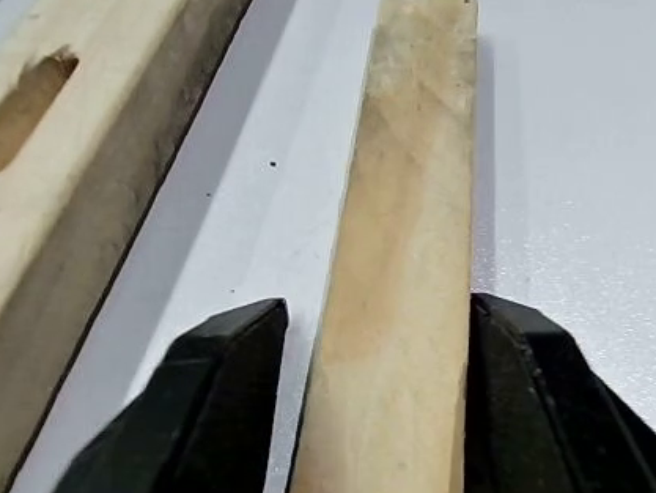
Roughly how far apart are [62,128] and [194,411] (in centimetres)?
8.0

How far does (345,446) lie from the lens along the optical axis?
75 millimetres

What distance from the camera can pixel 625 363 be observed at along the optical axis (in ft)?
0.308

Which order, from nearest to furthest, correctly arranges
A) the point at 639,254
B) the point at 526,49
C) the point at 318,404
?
the point at 318,404 → the point at 639,254 → the point at 526,49

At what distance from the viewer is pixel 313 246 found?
120mm

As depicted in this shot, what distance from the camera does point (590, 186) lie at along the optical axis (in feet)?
0.389

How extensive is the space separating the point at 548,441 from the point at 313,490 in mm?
36

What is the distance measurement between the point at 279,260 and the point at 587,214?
7.7 cm

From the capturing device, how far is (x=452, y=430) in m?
0.075

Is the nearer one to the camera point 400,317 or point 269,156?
point 400,317

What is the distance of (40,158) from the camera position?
108mm

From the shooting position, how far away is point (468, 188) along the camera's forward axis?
101mm

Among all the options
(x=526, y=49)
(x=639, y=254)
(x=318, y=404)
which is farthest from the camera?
(x=526, y=49)

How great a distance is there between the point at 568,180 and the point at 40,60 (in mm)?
133

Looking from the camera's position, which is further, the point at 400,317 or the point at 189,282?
the point at 189,282

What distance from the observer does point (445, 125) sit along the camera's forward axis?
0.364ft

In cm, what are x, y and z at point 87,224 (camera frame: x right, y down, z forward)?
(-5.1, -0.4, 10.8)

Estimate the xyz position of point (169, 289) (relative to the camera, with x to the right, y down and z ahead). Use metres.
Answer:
(-0.037, 0.010, 0.116)

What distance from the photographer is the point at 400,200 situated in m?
0.102

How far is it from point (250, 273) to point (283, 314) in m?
0.019

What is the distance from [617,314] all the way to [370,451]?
0.065m

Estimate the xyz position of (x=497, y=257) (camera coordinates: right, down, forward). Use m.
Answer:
(0.041, 0.003, 0.113)

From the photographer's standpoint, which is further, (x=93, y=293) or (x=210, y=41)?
(x=210, y=41)
